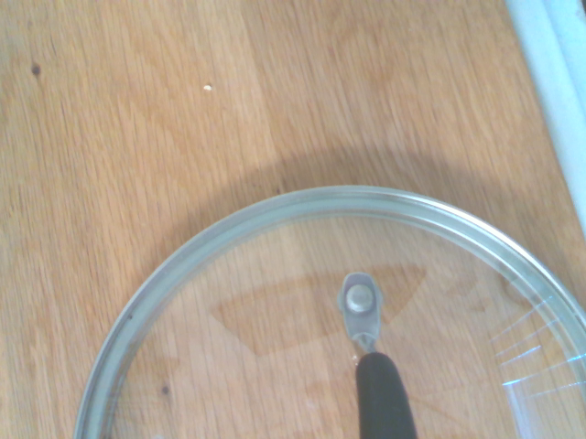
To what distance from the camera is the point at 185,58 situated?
0.669 ft

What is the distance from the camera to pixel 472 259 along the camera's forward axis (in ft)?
0.638

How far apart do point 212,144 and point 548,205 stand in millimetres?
122

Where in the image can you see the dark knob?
[383, 401]

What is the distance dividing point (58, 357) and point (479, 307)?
143 mm

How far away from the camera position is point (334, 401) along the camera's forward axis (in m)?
0.186

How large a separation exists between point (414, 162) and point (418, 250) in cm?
3.2

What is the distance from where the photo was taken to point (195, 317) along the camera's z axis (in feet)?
0.620

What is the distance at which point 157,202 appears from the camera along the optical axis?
19.5cm

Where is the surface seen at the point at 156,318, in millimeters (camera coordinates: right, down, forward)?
(-47, 35, 188)

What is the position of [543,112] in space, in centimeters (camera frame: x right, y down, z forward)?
(9.2, -3.8, 20.6)

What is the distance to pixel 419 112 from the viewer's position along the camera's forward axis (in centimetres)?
20.4

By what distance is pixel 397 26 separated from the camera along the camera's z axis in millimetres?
209

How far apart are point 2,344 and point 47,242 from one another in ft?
0.118

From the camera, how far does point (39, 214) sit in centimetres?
19.2
